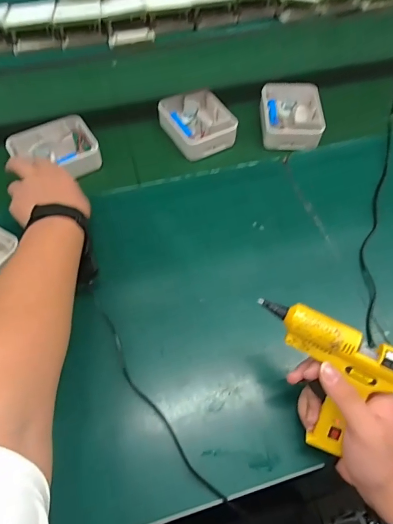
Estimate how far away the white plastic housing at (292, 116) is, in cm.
65.2
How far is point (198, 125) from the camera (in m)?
0.632
